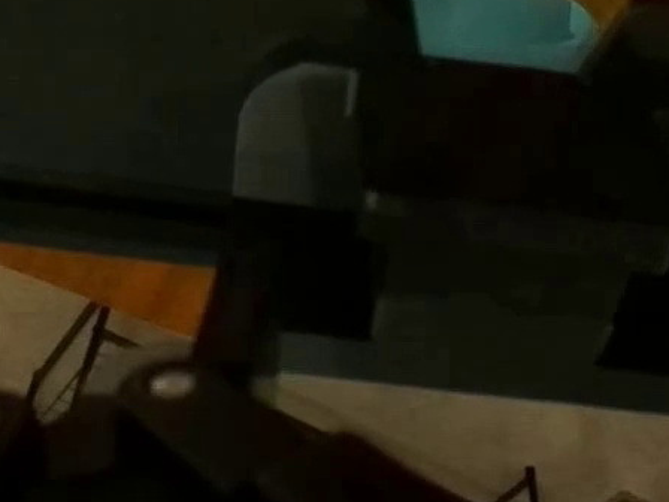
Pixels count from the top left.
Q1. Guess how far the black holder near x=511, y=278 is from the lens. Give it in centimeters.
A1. Looks like 18.9 cm.

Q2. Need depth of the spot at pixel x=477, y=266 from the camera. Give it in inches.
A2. It's 7.4 in away.

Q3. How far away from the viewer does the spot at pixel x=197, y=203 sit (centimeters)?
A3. Depth: 23.4 cm.

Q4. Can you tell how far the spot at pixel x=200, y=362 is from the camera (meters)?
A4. That's 0.122 m.

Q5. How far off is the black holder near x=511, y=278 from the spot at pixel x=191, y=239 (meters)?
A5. That's roughly 0.077 m.

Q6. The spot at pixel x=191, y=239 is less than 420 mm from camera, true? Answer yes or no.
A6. Yes

